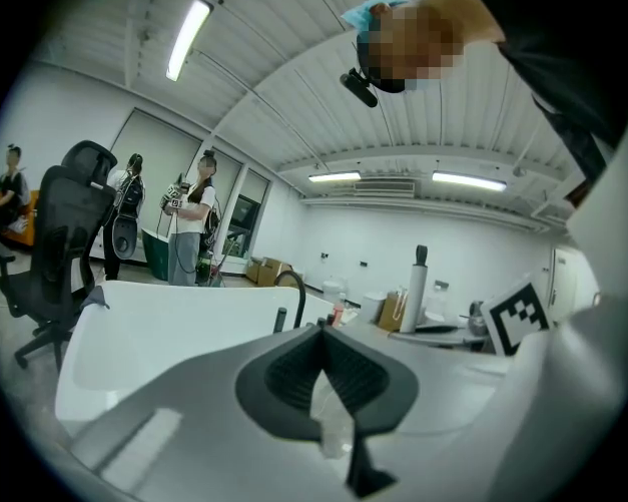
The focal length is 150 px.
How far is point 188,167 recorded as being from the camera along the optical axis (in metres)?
2.133

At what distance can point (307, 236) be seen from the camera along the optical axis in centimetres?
440.7

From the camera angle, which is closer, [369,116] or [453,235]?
[369,116]

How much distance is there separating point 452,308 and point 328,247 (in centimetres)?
317.2

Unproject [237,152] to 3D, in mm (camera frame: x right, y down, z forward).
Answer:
(-1618, -2083, 2678)

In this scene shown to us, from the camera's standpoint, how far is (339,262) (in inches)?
147.77

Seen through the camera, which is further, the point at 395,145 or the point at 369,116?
the point at 395,145

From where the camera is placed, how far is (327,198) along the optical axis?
3.766m

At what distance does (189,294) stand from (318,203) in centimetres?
413.0

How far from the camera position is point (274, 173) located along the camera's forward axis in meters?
3.507

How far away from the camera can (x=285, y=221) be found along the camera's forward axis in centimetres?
408.7

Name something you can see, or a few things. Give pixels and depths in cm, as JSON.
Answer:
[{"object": "handle", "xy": [416, 290], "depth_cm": 17.9}]

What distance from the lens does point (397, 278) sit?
296.0 centimetres

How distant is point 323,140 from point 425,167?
1.808m

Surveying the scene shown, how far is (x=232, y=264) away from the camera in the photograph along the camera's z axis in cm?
318.0

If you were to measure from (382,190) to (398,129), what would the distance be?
52.37 inches

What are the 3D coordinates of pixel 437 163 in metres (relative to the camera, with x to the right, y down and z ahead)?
(1.980, -1.413, 1.817)

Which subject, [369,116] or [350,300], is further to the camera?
[350,300]
